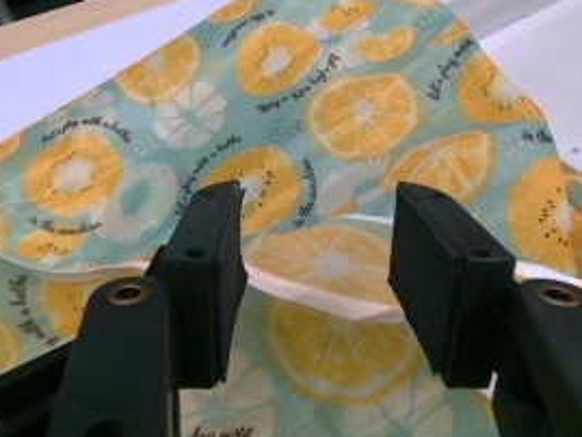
How far back from the lens is the spot at column 301, row 167? A rough figure will do.
=> 22 centimeters.
The fruit-print cloth near column 349, row 124 is how far from the white hem strip near column 306, row 290? A rough figure will do.
=> 11 centimeters.
The fruit-print cloth near column 349, row 124 and the spot at column 91, row 35: which is further from the camera?
=> The spot at column 91, row 35.
What depth does the camera see the white hem strip near column 306, row 290 at? A rough figure will do.
=> 15 centimeters.
Compared with the spot at column 567, row 14, is the spot at column 451, row 422 closer to the camera? Reply YES or NO.
=> YES.
